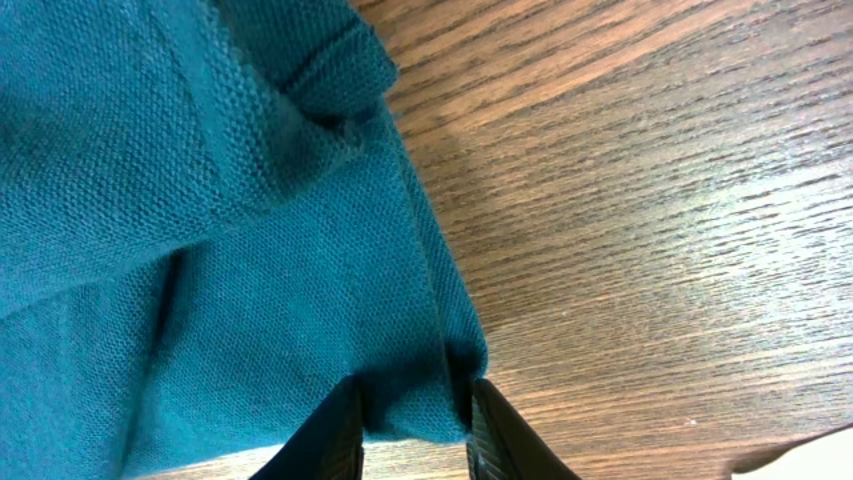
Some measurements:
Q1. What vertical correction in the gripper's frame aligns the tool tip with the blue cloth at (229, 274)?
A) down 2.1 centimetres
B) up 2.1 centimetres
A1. B

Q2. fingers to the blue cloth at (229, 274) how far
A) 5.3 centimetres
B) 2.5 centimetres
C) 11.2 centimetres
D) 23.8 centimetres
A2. A

